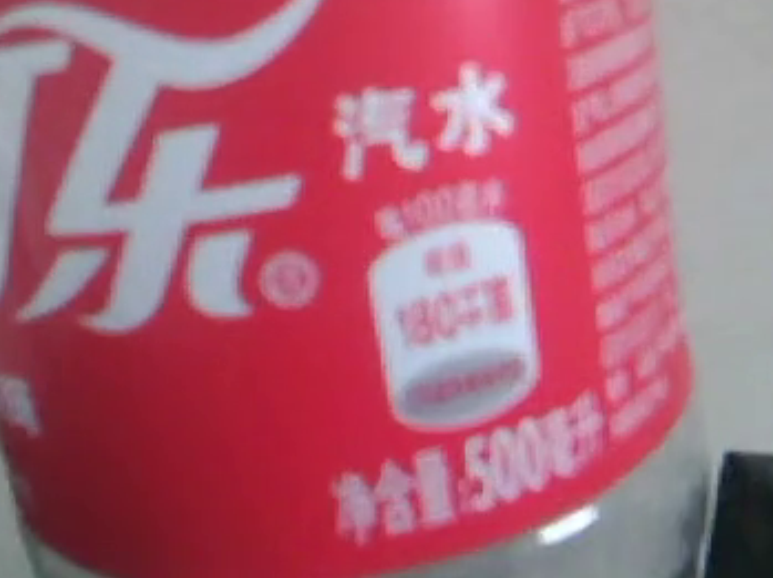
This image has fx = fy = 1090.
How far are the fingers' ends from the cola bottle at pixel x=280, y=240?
6.0 cm.
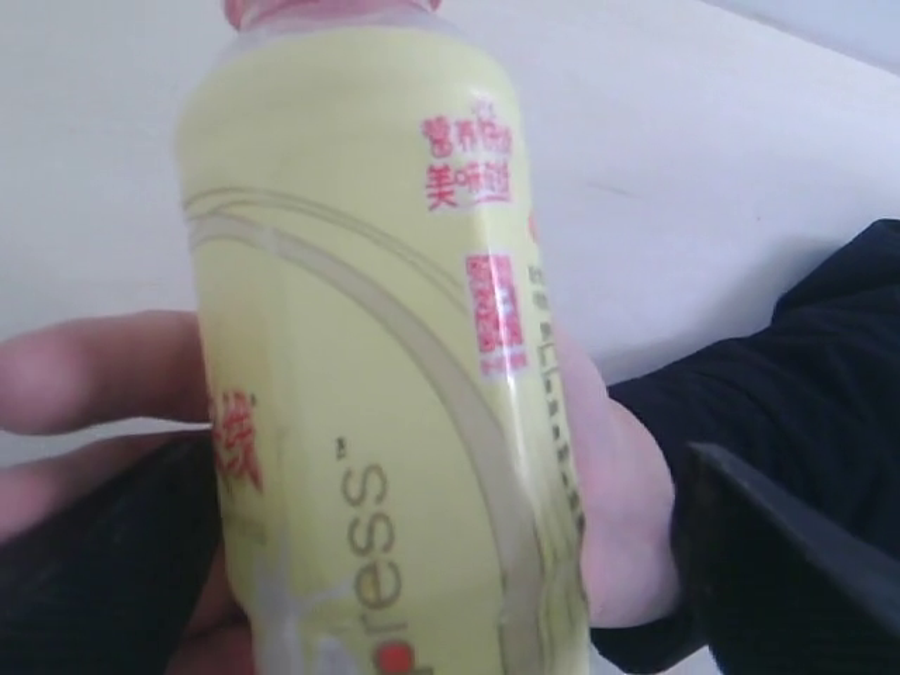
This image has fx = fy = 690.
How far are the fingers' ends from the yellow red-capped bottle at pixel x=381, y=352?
4.3 cm.
